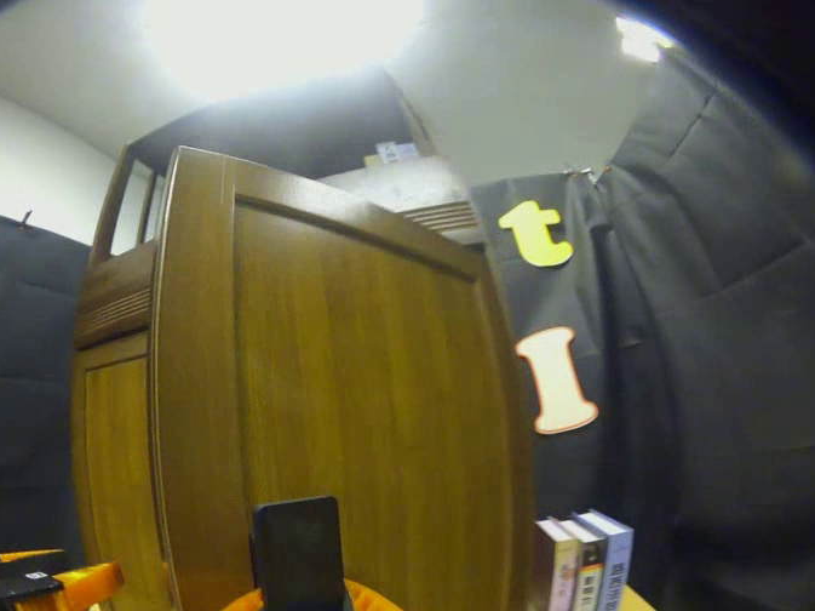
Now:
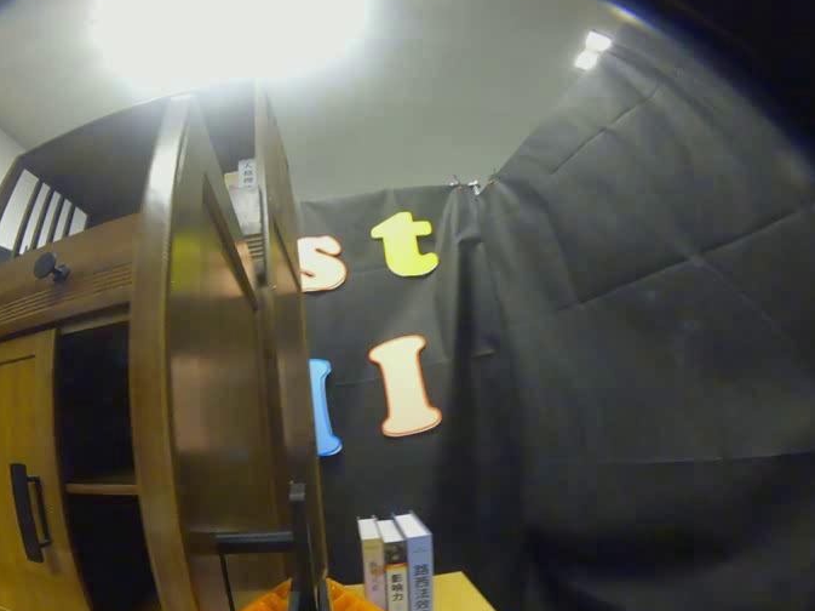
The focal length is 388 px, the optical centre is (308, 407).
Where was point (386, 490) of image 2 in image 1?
[545, 490]
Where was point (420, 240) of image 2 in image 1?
[551, 229]
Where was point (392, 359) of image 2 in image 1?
[541, 352]
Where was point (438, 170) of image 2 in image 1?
[555, 157]
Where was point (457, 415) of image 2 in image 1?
[611, 409]
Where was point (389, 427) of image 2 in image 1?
[542, 424]
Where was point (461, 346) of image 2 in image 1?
[609, 336]
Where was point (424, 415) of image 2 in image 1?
[580, 410]
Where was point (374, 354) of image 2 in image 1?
[521, 348]
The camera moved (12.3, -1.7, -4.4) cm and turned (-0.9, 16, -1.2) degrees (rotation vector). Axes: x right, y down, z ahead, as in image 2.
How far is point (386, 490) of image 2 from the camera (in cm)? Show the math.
Same point in image 1: (545, 490)
Lens distortion: too large to triangulate
Estimated depth ≈ 102.4 cm
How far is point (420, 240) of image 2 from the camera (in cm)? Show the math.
Same point in image 1: (551, 229)
Lens distortion: too large to triangulate
Estimated depth ≈ 108.2 cm
